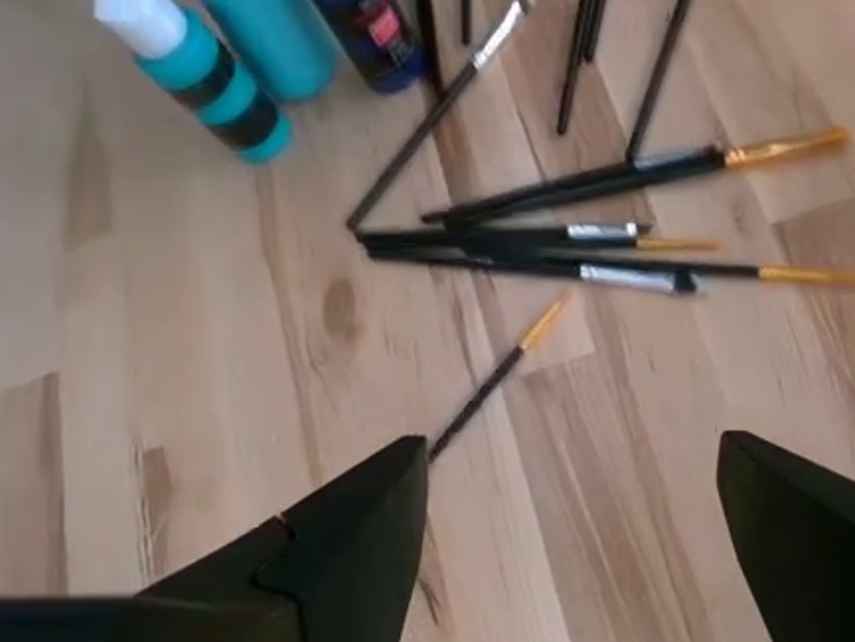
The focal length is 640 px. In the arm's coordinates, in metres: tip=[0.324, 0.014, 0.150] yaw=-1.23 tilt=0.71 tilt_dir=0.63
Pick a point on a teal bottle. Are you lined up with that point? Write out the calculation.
Teal bottle: pixel (271, 22)
Spot straight below the gripper: (646, 513)
Gap right in the image ≈ -0.151 m
Gap up in the image ≈ 0.213 m
Image right, in the arm's axes = (cos(yaw), sin(yaw)) = (cos(-1.23), sin(-1.23)) = (0.334, -0.942)
Image up, in the arm's axes = (-sin(yaw), cos(yaw)) = (0.942, 0.334)
Move = gap right × image right + gap up × image up = -0.151 × (0.334, -0.942) + 0.213 × (0.942, 0.334) = (0.150, 0.213) m
Target = tip + move = (0.324, 0.014) + (0.150, 0.213) = (0.474, 0.227) m
Distance to move = √(0.150² + 0.213²) = 0.261 m
Lined up (within 0.02 m)? 0.261 ≥ 0.02, so no
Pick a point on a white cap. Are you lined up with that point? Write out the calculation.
White cap: pixel (145, 32)
Spot straight below the gripper: (646, 513)
Gap right in the image ≈ -0.178 m
Gap up in the image ≈ 0.180 m
Image right, in the arm's axes = (cos(yaw), sin(yaw)) = (cos(-1.23), sin(-1.23)) = (0.334, -0.942)
Image up, in the arm's axes = (-sin(yaw), cos(yaw)) = (0.942, 0.334)
Move = gap right × image right + gap up × image up = -0.178 × (0.334, -0.942) + 0.180 × (0.942, 0.334) = (0.110, 0.228) m
Target = tip + move = (0.324, 0.014) + (0.110, 0.228) = (0.434, 0.242) m
Distance to move = √(0.110² + 0.228²) = 0.253 m
Lined up (within 0.02 m)? 0.253 ≥ 0.02, so no
